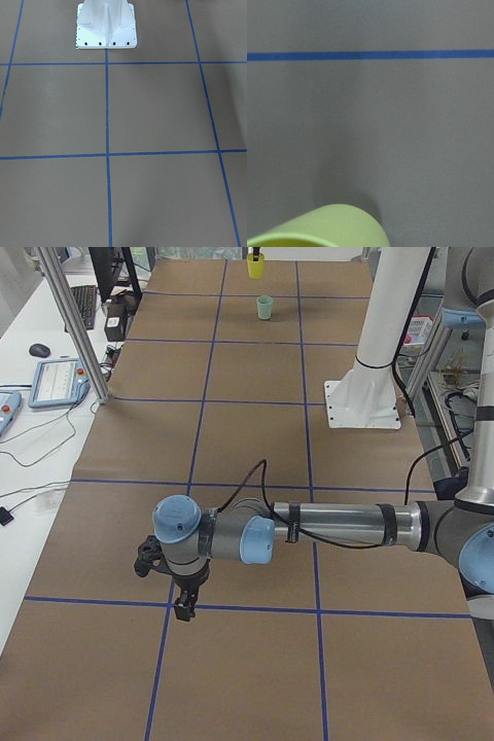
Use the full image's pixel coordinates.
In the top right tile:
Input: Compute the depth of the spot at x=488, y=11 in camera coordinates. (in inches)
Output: 14.8 inches
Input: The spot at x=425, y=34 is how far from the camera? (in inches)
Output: 14.9 inches
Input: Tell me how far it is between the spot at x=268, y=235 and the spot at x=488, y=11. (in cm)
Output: 34.6 centimeters
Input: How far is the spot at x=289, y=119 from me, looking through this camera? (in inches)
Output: 15.0 inches
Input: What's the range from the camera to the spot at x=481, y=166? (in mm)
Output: 380 millimeters
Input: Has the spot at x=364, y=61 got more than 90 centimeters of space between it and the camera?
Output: no
